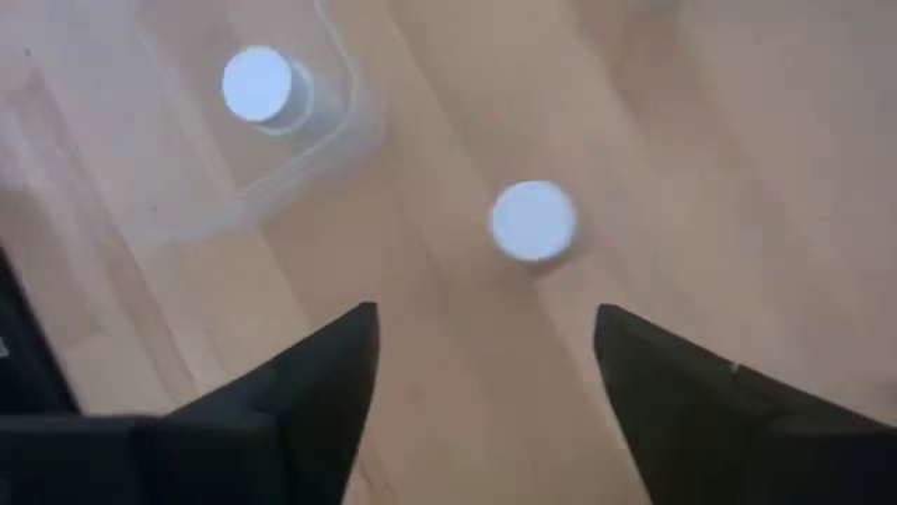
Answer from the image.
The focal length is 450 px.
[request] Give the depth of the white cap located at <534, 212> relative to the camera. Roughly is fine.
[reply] 22 cm.
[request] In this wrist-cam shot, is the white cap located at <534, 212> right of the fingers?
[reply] Yes.
